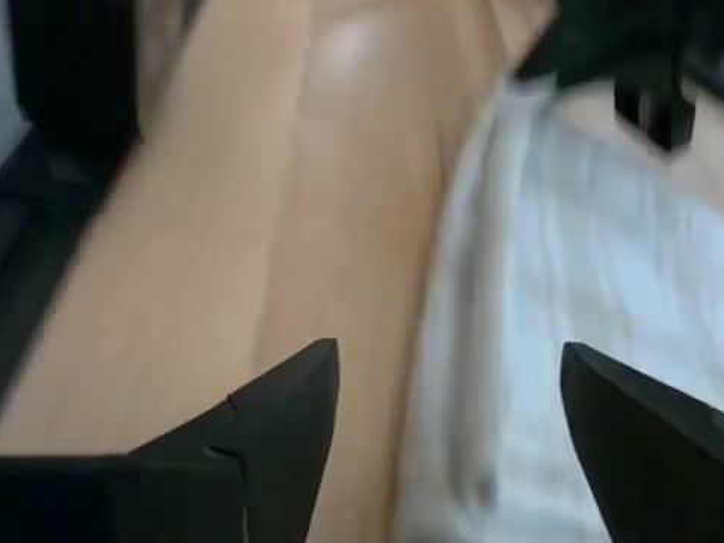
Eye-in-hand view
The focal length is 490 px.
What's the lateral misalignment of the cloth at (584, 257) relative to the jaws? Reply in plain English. The horizontal offset in the image from the tool tip to the cloth at (584, 257) is 7.4cm to the right.
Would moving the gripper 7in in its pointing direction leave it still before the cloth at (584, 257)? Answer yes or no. No
